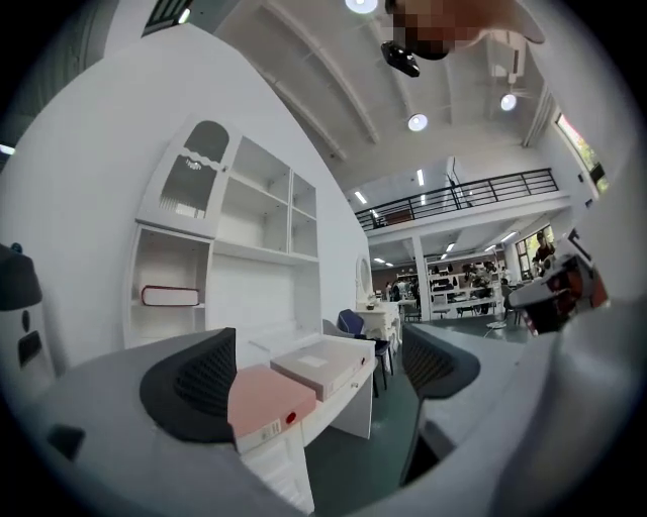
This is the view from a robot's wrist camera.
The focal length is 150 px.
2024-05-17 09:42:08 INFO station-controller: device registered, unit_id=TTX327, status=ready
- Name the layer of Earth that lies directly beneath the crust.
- The mantle lies directly beneath Earth's crust.
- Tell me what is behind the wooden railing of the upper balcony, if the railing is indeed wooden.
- The railing isn't wooden-looking; it's black bars.
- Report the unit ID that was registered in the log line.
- The registered unit ID is TTX327.
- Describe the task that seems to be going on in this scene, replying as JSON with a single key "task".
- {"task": "handling or arranging box files at a white desk with shelves"}
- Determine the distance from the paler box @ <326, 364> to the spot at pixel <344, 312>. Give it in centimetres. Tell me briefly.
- The distance is about 130.7 cm.
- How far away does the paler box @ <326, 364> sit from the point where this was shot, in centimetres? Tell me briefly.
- The camera is 44.5 cm from the paler box @ <326, 364>.
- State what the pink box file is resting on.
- The pink box file is resting on the white desk.
